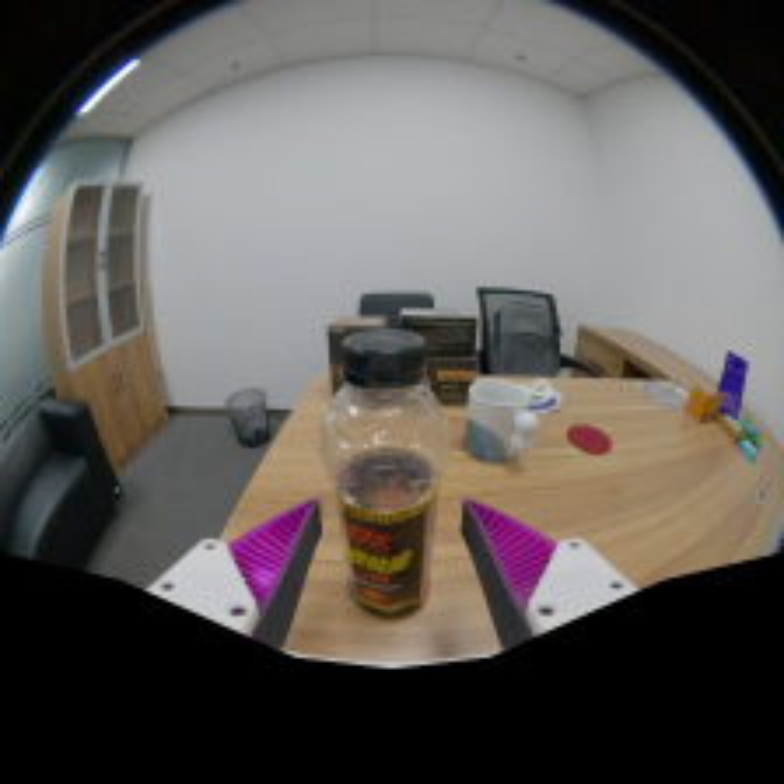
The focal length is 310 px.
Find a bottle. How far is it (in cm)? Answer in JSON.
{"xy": [386, 435], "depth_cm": 13.8}
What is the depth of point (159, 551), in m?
0.880
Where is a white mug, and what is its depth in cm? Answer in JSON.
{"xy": [498, 421], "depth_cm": 38.4}
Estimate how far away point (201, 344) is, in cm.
177.3
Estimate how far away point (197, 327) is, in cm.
172.4
